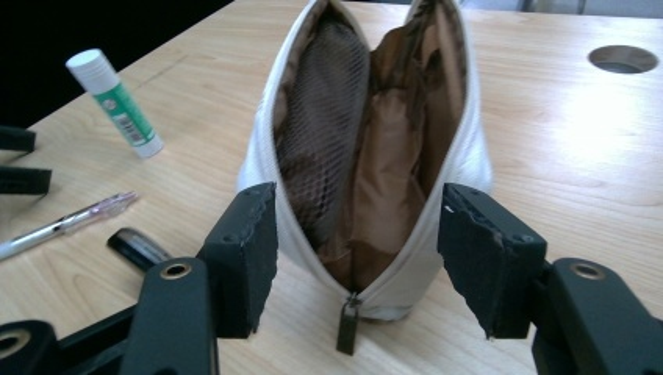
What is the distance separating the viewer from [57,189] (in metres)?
0.313

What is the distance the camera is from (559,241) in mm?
199

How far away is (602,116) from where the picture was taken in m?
0.260

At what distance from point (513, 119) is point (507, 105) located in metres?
0.019

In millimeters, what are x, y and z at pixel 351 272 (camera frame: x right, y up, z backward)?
(9, -39, -156)

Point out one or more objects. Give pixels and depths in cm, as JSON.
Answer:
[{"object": "glue stick", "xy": [118, 100], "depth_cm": 27.9}]

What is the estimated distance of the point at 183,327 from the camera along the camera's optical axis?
0.053 meters

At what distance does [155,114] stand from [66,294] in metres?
0.208

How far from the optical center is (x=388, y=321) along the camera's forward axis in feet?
0.603

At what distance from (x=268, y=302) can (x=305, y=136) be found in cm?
10.4

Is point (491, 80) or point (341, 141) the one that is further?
point (491, 80)

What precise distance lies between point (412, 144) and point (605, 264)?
0.141m

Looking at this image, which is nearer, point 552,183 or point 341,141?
point 341,141

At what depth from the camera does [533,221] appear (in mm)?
211

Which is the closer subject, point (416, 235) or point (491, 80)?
point (416, 235)

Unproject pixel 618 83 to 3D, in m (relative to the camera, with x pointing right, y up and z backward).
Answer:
(0.240, 0.086, -0.281)

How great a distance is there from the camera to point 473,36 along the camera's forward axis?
371 millimetres

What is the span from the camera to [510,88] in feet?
0.986
